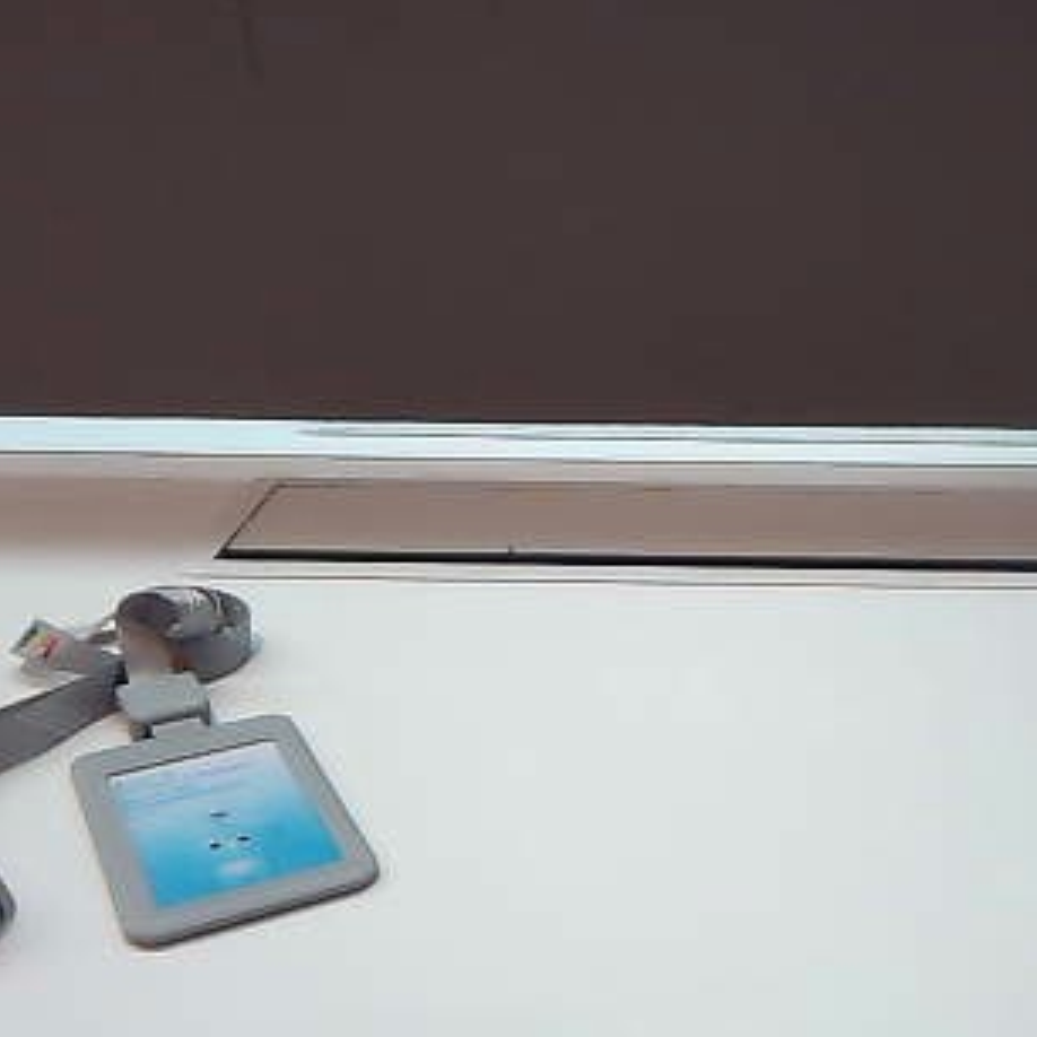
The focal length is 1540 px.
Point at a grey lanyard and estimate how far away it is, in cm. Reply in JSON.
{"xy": [174, 628], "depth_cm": 53.5}
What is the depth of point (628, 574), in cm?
62.9
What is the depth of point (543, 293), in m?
0.71
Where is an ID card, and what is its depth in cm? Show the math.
Position in the image: (218, 825)
Opposite edges: (98, 856), (333, 792)
Span in pixels = sqrt((333 - 98)^2 + (856 - 792)^2) = 244 px
Actual span ≈ 6.7 cm
Depth = focal length * actual span / span in pixels = 1540 * 6.7 / 244 = 42.3 cm
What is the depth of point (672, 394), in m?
0.73
